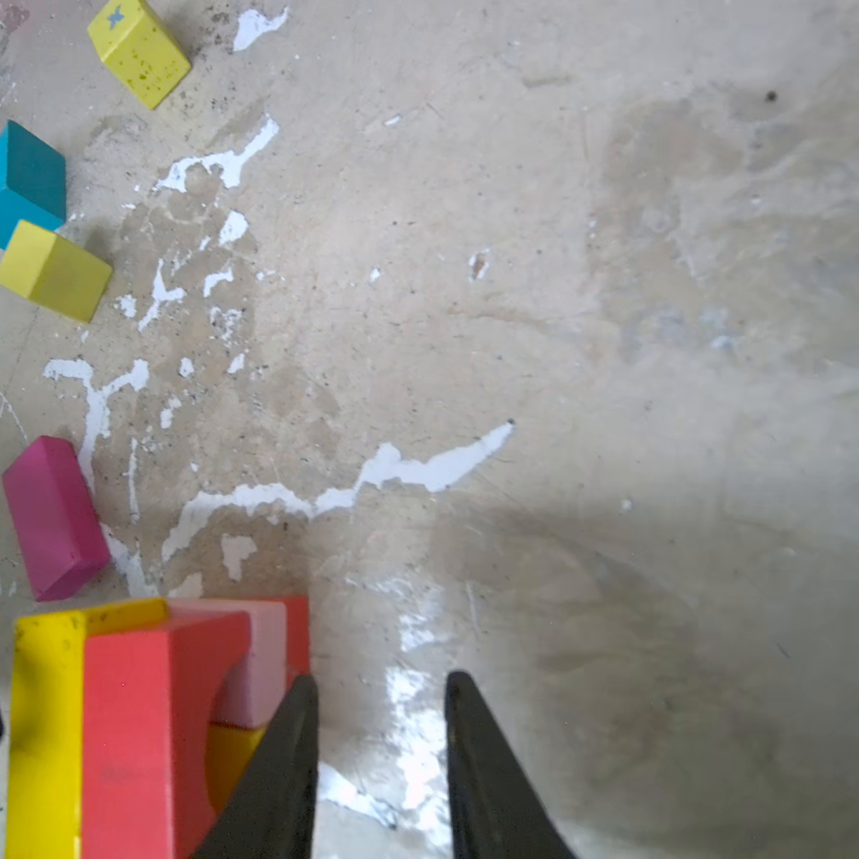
(1) If each half of the frame held a separate inventory, which half's inventory, right or left, would contain the plain yellow cube near (54,270)?
A: right
B: left
Solution: B
(2) To move the teal wedge near (14,187) off the picture by the shortest route, should it be slid right or left?
A: right
B: left
Solution: B
(3) Which sideways error, left or right from the camera's view, does the gripper have when the magenta brick near (54,517) is the reference?
A: left
B: right
Solution: B
(4) Would moving the gripper left in the camera's view bring it closer to the teal wedge near (14,187)?
A: yes
B: no
Solution: A
